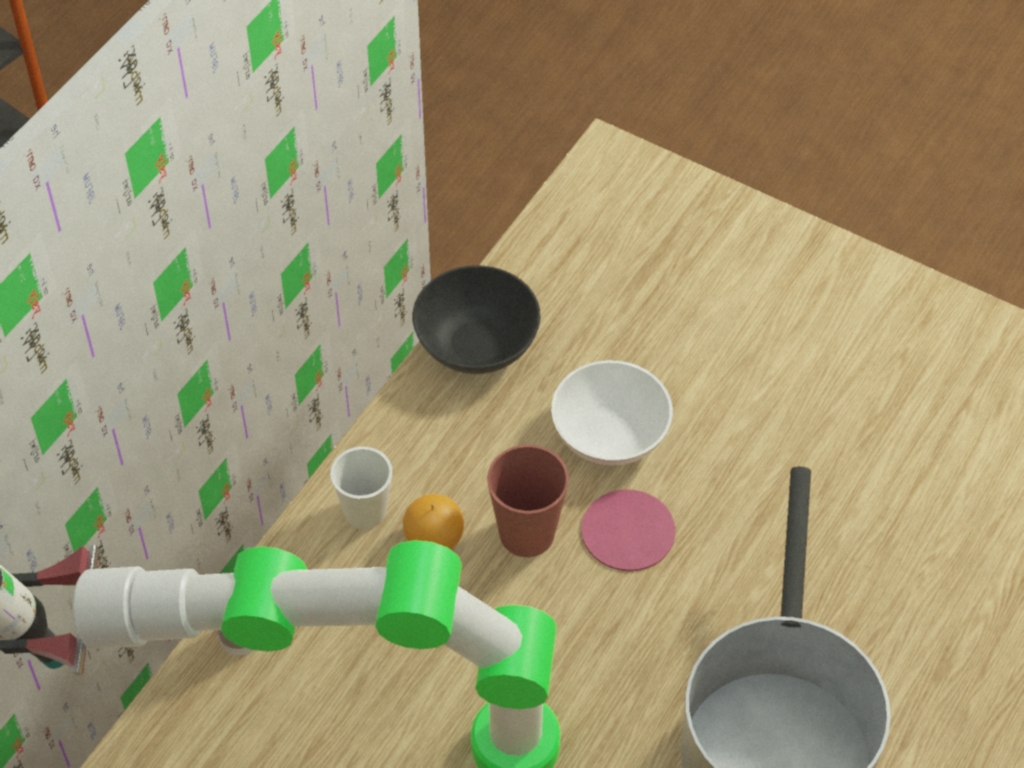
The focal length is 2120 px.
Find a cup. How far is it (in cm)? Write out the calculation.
Location: (362, 485)
Edge pixels: (361, 447), (361, 528)
Span in the image = 528 - 447 = 81 px
Actual span ≈ 9.0 cm
Depth = focal length * actual span / span in the image = 2120 * 9.0 / 81 = 235.6 cm
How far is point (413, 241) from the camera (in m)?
3.075
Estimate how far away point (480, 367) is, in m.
2.392
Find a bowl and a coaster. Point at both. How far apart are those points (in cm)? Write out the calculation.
Bowl: at (476, 318), depth ≈ 249.5 cm
Coaster: at (628, 530), depth ≈ 232.7 cm
Difference across the image ≈ 29.2 cm
Depth difference = 249.5 - 232.7 = 16.8 cm
Straight-line distance = sqrt(difference across the image^2 + depth difference^2) = sqrt(29.2^2 + 16.8^2) = 33.7 cm
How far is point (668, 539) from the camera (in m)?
2.320
